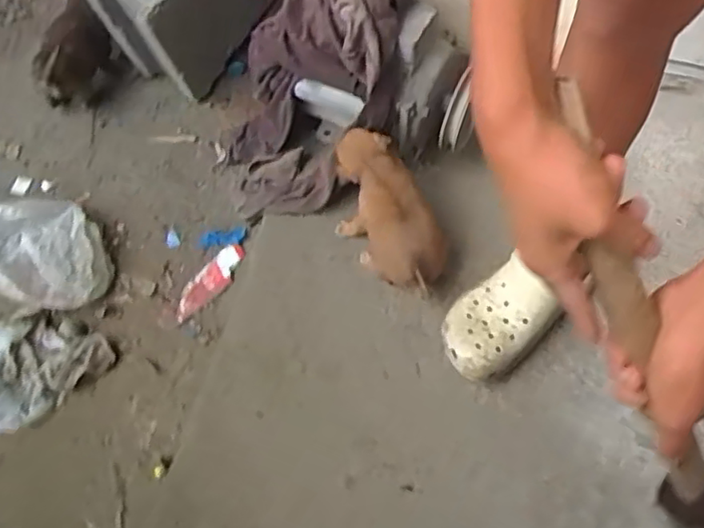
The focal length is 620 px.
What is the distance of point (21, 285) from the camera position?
81.8 centimetres

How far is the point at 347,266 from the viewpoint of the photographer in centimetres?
86.2

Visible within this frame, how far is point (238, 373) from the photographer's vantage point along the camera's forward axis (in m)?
0.792

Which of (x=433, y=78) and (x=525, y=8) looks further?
(x=433, y=78)

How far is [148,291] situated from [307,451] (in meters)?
0.333

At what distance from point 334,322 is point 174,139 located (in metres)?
0.426

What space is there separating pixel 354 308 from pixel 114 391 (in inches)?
12.88

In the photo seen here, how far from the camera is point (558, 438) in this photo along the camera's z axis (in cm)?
75.3

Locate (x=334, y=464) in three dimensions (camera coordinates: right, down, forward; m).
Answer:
(-0.020, 0.238, 0.740)

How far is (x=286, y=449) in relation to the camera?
0.743m

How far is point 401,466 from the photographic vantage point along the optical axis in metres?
0.741

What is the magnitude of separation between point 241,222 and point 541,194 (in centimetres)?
67.1

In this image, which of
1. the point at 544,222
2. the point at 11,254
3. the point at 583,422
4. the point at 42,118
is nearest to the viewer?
the point at 544,222

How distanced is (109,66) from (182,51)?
0.157 m

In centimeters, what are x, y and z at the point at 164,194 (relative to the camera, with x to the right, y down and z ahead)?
(-28.7, -10.6, 96.9)

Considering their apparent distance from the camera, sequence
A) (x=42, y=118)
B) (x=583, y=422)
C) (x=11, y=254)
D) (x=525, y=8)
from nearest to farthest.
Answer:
1. (x=525, y=8)
2. (x=583, y=422)
3. (x=11, y=254)
4. (x=42, y=118)

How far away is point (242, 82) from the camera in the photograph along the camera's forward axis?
3.538 ft

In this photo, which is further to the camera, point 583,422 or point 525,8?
point 583,422

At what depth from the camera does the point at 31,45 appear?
1102 millimetres

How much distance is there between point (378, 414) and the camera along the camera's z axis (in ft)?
2.544

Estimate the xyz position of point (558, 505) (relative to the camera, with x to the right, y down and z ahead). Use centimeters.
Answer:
(24.2, 28.2, 71.8)

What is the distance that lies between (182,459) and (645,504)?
21.24 inches

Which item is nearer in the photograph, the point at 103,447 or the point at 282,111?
the point at 103,447
